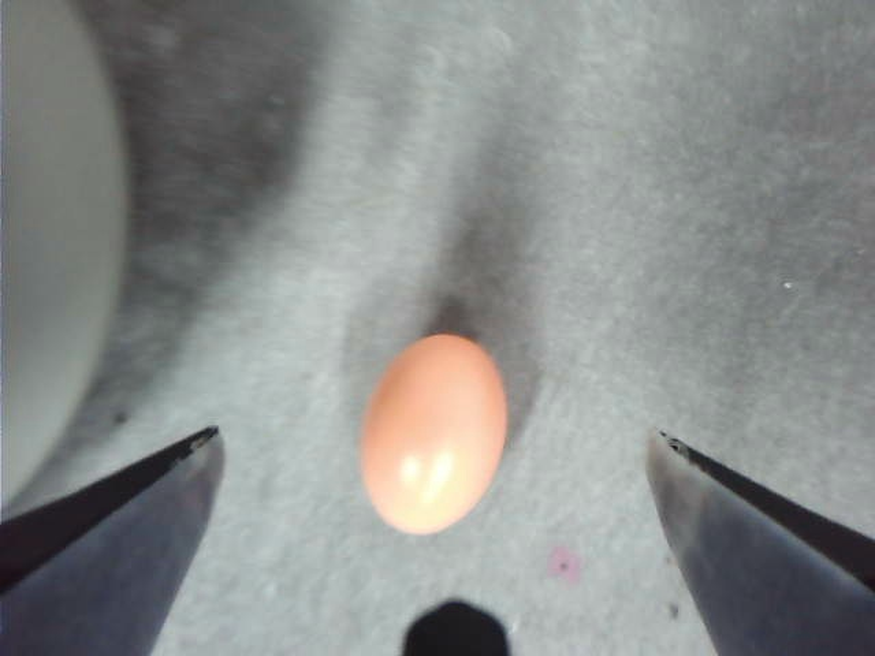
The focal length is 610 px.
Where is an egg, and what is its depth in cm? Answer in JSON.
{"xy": [435, 417], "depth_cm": 17.3}
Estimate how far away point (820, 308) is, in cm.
20.3
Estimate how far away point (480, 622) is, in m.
0.206
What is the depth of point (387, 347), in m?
0.212
